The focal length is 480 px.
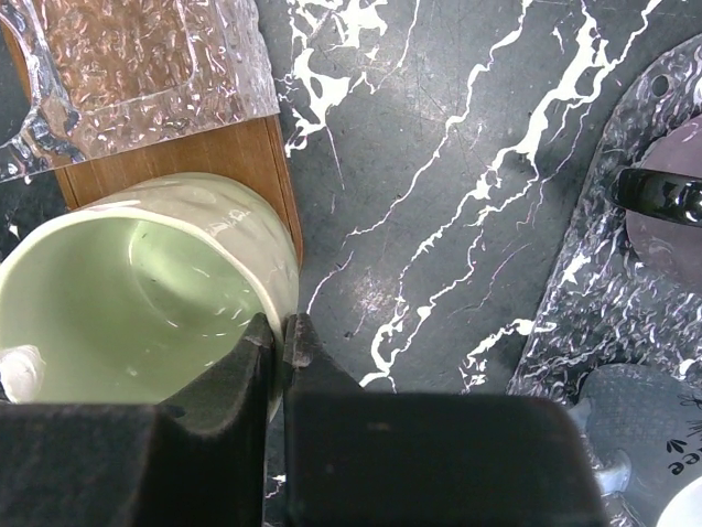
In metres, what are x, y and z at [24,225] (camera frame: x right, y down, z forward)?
(-0.169, -0.020, 0.231)

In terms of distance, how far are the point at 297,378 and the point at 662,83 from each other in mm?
231

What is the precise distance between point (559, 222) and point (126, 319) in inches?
8.19

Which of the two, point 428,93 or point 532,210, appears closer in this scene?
point 428,93

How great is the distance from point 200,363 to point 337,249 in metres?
0.093

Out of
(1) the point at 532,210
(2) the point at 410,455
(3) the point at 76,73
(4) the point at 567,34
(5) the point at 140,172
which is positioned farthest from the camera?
(1) the point at 532,210

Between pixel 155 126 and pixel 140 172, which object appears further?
pixel 140 172

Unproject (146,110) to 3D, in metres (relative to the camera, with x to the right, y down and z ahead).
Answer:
(-0.052, -0.039, 0.117)

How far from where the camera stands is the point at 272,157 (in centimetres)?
20.2

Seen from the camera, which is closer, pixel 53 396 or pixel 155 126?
pixel 155 126

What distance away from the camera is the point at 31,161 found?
4.69 inches

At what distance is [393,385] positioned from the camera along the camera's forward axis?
0.273 m

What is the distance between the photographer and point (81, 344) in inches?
6.18

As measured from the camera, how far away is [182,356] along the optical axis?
0.185 meters

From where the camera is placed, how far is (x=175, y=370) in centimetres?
17.8

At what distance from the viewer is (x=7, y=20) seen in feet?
0.360

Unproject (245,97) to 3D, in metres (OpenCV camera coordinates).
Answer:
(-0.028, -0.044, 0.125)

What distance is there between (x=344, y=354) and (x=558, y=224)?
129mm

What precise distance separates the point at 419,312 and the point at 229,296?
4.19 inches

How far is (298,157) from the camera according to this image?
0.229m

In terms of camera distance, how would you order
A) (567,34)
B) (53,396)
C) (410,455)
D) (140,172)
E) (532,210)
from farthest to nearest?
(532,210)
(567,34)
(140,172)
(53,396)
(410,455)

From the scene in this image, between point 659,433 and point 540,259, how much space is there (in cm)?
9.1

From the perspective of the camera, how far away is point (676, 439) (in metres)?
0.203
